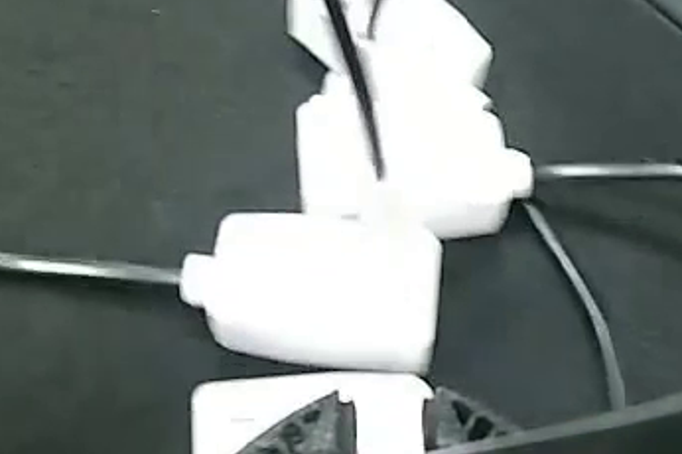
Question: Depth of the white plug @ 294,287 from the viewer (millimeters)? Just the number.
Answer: 194

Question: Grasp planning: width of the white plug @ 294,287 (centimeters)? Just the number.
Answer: 3.4

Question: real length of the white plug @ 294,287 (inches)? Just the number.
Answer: 2.3

